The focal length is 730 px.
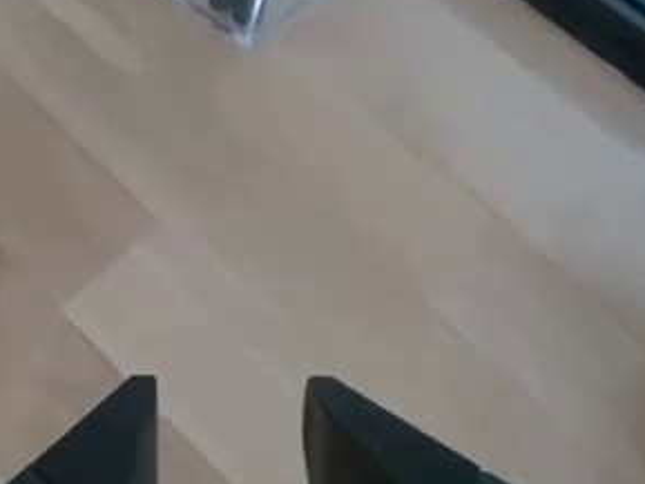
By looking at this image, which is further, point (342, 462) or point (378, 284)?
point (378, 284)

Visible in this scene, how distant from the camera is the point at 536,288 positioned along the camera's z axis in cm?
29.1

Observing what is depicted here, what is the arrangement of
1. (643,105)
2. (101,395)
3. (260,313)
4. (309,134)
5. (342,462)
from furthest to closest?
(643,105) → (309,134) → (260,313) → (101,395) → (342,462)

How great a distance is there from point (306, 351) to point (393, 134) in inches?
4.13

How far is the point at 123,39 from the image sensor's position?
300 mm

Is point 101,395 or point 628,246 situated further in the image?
point 628,246

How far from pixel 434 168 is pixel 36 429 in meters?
0.184

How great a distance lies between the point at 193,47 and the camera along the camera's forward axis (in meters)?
0.307

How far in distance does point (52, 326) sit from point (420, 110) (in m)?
0.178

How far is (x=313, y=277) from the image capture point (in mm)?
268

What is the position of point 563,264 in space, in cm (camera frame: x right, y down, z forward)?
(8.9, 0.9, 30.1)

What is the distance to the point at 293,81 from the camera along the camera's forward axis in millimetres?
312

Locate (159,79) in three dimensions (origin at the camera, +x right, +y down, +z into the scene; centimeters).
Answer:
(-6.7, -6.7, 29.4)

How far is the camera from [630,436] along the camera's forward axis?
0.271 m

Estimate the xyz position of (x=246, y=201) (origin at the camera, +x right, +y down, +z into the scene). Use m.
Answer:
(-0.029, -0.015, 0.276)

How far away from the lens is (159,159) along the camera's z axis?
0.902 feet

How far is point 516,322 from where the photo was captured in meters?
0.282

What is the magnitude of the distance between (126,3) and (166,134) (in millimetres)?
71

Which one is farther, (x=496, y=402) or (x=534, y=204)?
(x=534, y=204)

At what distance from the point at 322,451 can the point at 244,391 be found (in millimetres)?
147

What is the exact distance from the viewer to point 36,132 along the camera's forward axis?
0.873 feet

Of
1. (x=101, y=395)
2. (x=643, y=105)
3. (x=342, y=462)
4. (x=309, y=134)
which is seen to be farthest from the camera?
(x=643, y=105)
